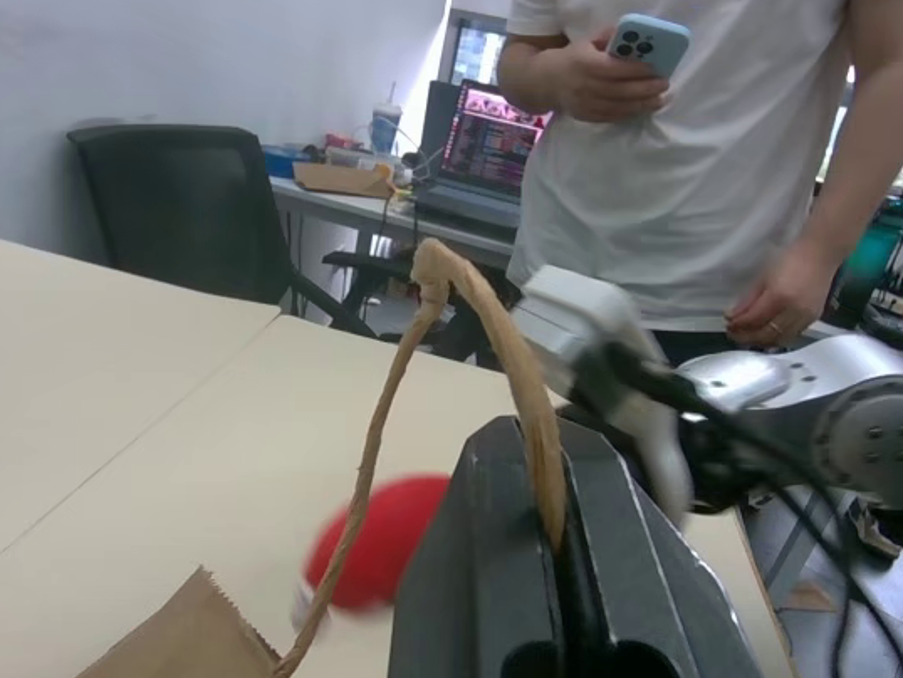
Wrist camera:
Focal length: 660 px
Along whichever side is longest, how long is the phone at (645, 39)?
[A] 79mm
[B] 50mm
A
What is the depth value of the phone at (645, 39)?
[A] 701mm
[B] 335mm
A
